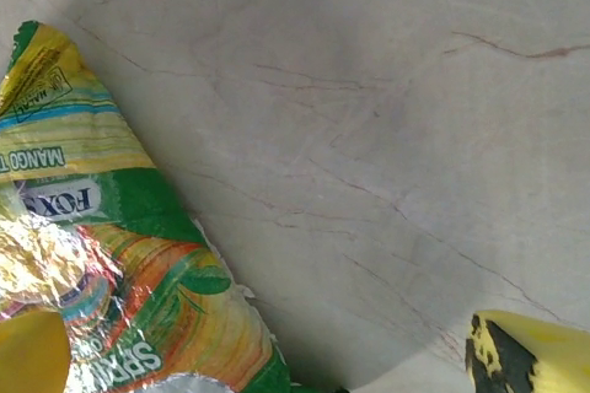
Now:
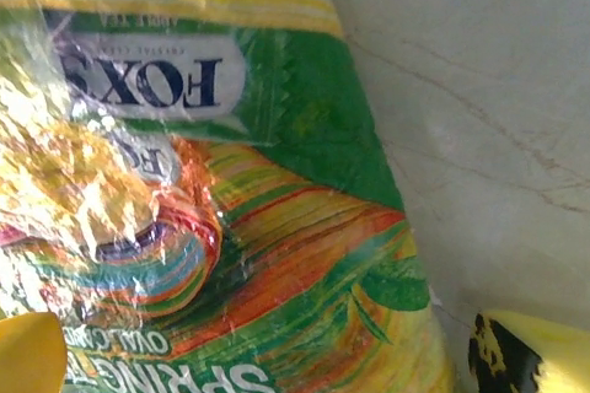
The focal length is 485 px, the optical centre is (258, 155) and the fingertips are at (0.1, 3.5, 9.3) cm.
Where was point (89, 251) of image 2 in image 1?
[56, 302]
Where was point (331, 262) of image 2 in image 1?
[161, 273]
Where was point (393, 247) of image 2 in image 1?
[195, 261]
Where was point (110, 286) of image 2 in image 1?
[69, 319]
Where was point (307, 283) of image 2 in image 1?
[153, 286]
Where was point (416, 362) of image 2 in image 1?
[225, 323]
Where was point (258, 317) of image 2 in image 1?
[137, 312]
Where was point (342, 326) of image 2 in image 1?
[178, 307]
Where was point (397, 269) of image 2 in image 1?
[200, 272]
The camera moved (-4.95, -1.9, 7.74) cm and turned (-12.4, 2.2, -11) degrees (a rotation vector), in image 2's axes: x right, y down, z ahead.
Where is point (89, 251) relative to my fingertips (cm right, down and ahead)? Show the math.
Same point in image 1: (56, 302)
Lens distortion: small
Corrected for the turn = (56, 302) rotated by (12.4, -2.2, 11) degrees = (27, 153)
Shift in y = 153 − 251 = -98 px
Pixels from centre = 153 − 155 = -2 px
Depth = (focal length × move down − pixels from centre × move ahead) ÷ shift = (485 × (-1.9) − (-2) × 7.74) ÷ (-98) = (-921.5 − (-15.48)) ÷ (-98) = -906.02 ÷ (-98) = 9.2 cm
Right of the camera = (x − centre x) × depth ÷ focal length = (89 − 258) × 9.2 ÷ 485 = -3.2 cm
Down from the camera = (y − centre y) × depth ÷ focal length = (251 − 155) × 9.2 ÷ 485 = 1.8 cm
From the fingertips = (right, down, depth) − fingertips = (-3.2, 1.8, 9.2) − (0.1, 3.5, 9.3) = (-3.3, -1.7, -0.1) cm
Between the fingers? maybe
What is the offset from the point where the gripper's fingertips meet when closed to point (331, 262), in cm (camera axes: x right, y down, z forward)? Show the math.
Same point in image 1: (161, 273)
Lens distortion: small
Corrected for the turn = (161, 273) rotated by (12.4, -2.2, 11) degrees = (134, 145)
Shift in x = 134 − 331 = -197 px
Pixels from centre = 134 − 258 = -124 px
Depth = (focal length × move right − pixels from centre × move ahead) ÷ shift = (485 × (-4.95) − (-124) × 7.74) ÷ (-197) = (-2400.75 − (-959.76)) ÷ (-197) = -1440.99 ÷ (-197) = 7.3 cm
Right of the camera = (x − centre x) × depth ÷ focal length = (331 − 258) × 7.3 ÷ 485 = 1.1 cm
Down from the camera = (y − centre y) × depth ÷ focal length = (262 − 155) × 7.3 ÷ 485 = 1.6 cm
From the fingertips = (right, down, depth) − fingertips = (1.1, 1.6, 7.3) − (0.1, 3.5, 9.3) = (1.0, -1.9, -2.0) cm
Between the fingers? no
